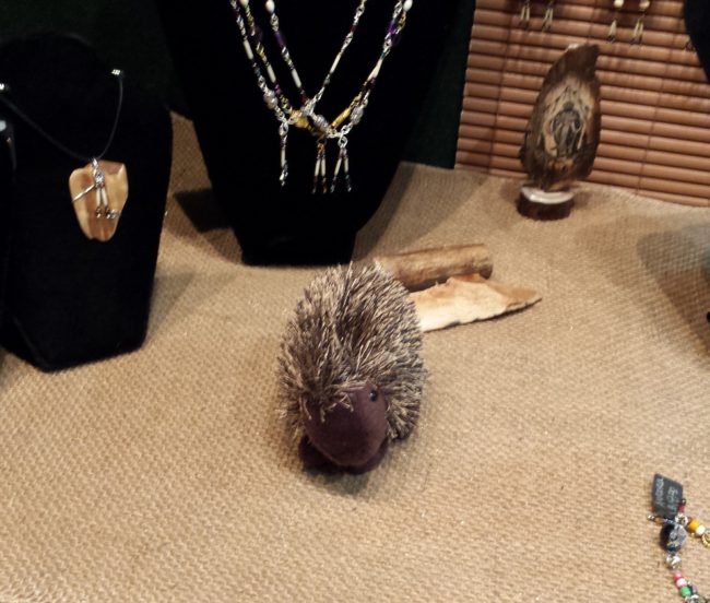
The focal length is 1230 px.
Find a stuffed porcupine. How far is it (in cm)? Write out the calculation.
Position in the image: (351, 368)
Edges: (342, 469), (364, 268)
Size in the image = √((364 − 342)² + (469 − 268)²) = 202 px
True size ≈ 12.8 cm
Depth = focal length × true size ÷ size in the image = 1230 × 12.8 ÷ 202 = 77.9 cm
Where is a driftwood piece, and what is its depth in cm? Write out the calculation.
Position in the image: (468, 302)
Edges: (416, 308), (539, 295)
Size in the image = √((539 − 416)² + (308 − 295)²) = 124 px
True size ≈ 9.4 cm
Depth = focal length × true size ÷ size in the image = 1230 × 9.4 ÷ 124 = 93.2 cm
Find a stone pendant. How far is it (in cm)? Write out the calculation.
Position in the image: (98, 197)
Edges: (96, 239), (101, 160)
Size in the image = √((101 − 96)² + (239 − 160)²) = 79 px
True size ≈ 5.5 cm
Depth = focal length × true size ÷ size in the image = 1230 × 5.5 ÷ 79 = 85.6 cm
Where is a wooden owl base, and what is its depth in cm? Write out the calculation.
Position in the image: (545, 203)
Edges: (518, 202), (574, 204)
Size in the image = √((574 − 518)² + (204 − 202)²) = 56 px
True size ≈ 4.8 cm
Depth = focal length × true size ÷ size in the image = 1230 × 4.8 ÷ 56 = 105.4 cm
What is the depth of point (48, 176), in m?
0.832
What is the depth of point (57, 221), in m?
0.841
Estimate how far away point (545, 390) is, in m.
0.876
